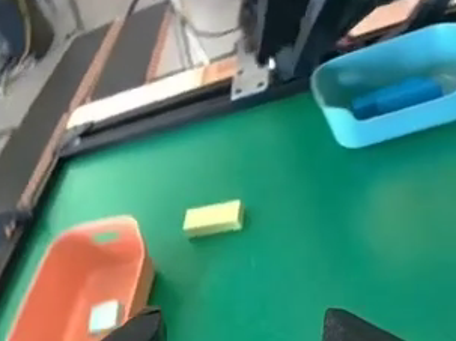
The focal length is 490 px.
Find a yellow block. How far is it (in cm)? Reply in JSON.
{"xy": [212, 218], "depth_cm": 50.3}
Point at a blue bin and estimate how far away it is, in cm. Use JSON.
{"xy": [440, 53], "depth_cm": 52.1}
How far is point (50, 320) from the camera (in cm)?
47.4
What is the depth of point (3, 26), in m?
4.17
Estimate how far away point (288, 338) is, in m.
0.38
